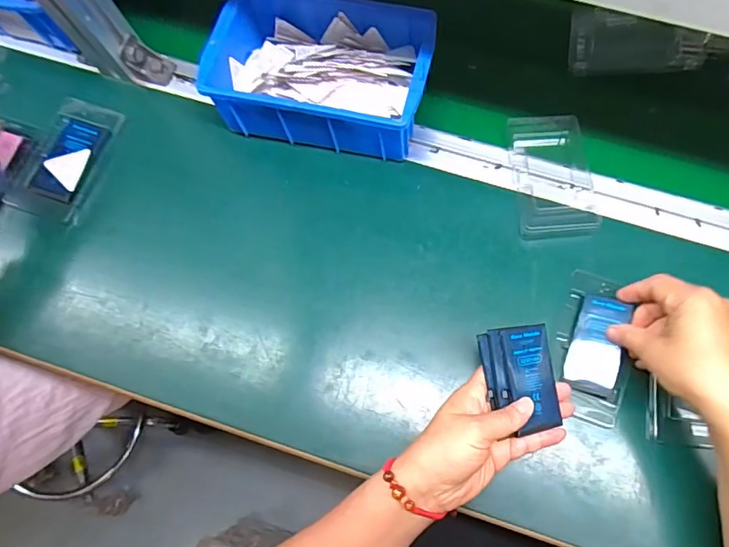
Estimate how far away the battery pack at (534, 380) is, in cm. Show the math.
Endpoints: (520, 326), (540, 432)
Actual size: about 8.8 cm
Size in the image = sqrt((540 - 520)^2 + (432 - 326)^2) = 108 px
Focal length: about 490 px
Distance from the camera = focal length * actual size / size in the image = 490 * 8.8 / 108 = 39.9 cm
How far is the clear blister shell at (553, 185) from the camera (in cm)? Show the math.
Endpoints: (544, 115), (562, 237)
Actual size: about 12.0 cm
Size in the image = sqrt((562 - 544)^2 + (237 - 115)^2) = 123 px
Distance from the camera = focal length * actual size / size in the image = 490 * 12.0 / 123 = 47.8 cm
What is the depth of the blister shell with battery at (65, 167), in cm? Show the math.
Endpoints: (100, 106), (34, 214)
Actual size: about 12.9 cm
Size in the image = sqrt((100 - 34)^2 + (214 - 106)^2) = 127 px
Distance from the camera = focal length * actual size / size in the image = 490 * 12.9 / 127 = 49.8 cm
